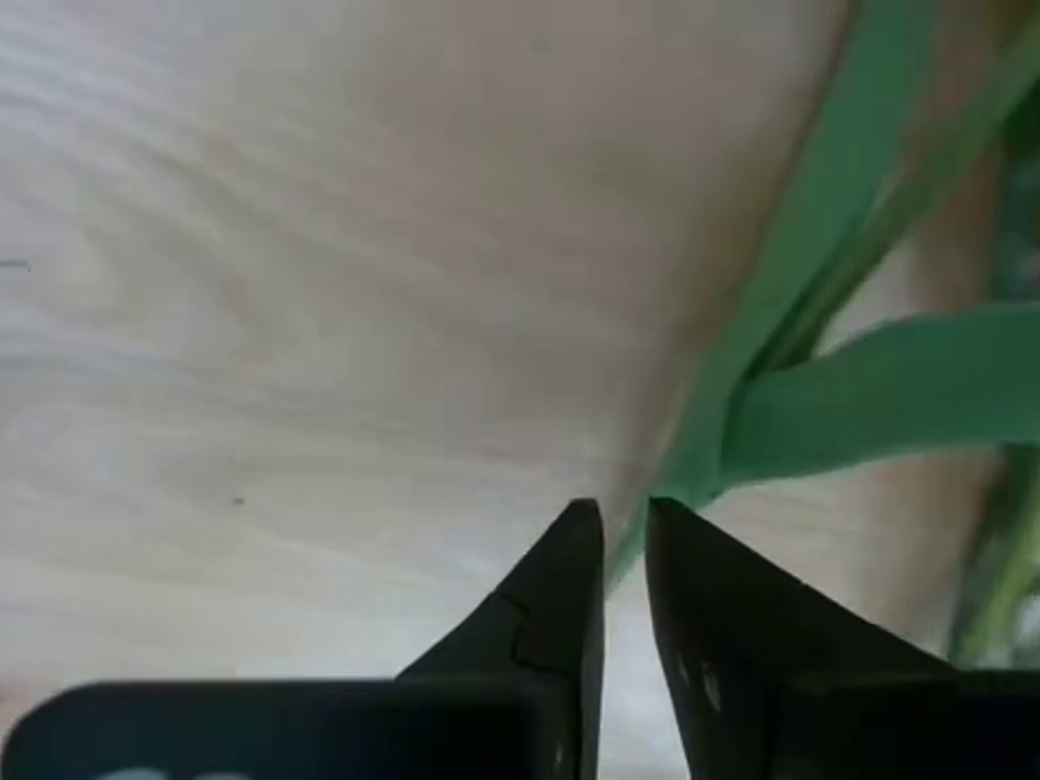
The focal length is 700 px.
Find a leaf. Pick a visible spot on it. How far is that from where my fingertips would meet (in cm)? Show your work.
Where the fingertips would meet: at (619, 520), depth ≈ 11.0 cm
Leaf: at (1021, 371), depth ≈ 7.6 cm
Ahead = object depth - fingertip depth = 7.6 - 11.0 = -3.4 cm
Right of the fingertips ≈ 4.1 cm
Down from the fingertips ≈ -2.2 cm
Distance = √(ahead² + right² + down²) = √((-3.4)² + 4.1² + (-2.2)²) = 5.8 cm
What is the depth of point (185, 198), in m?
0.096
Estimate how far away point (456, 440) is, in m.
0.122
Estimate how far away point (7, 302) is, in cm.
10.0
